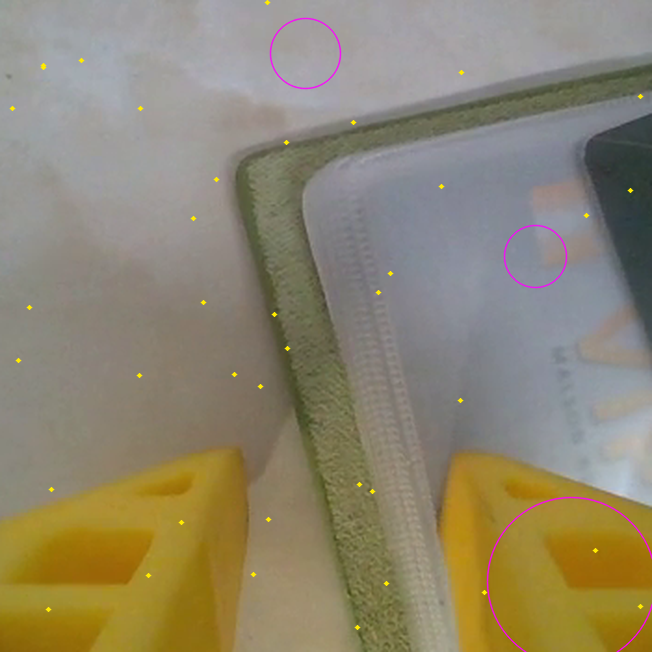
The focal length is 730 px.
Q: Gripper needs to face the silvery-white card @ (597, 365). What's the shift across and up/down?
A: 3.6 cm to the right, then 0.7 cm up
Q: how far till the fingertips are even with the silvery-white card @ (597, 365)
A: 1.7 cm
